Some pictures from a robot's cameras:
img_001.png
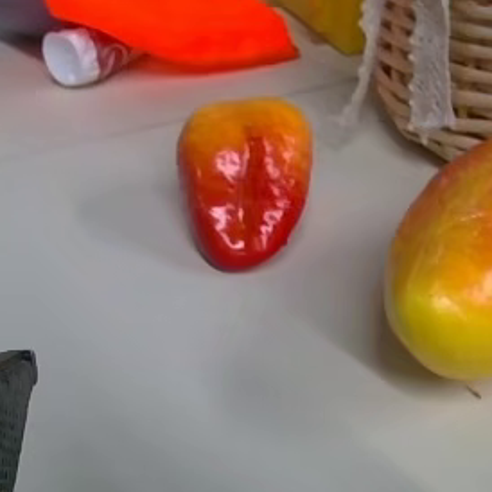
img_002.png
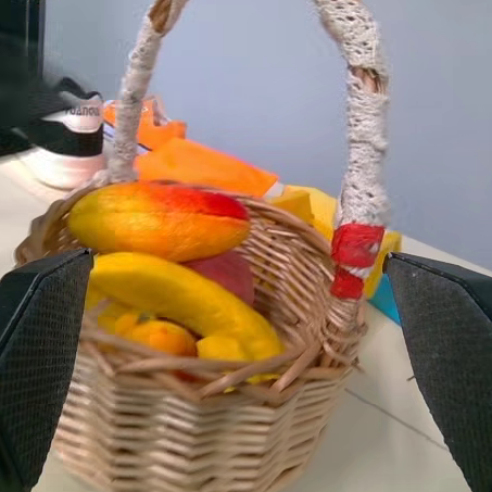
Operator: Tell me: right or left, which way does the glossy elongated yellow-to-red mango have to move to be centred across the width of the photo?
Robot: right
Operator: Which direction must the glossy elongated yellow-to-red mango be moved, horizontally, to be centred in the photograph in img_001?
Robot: left
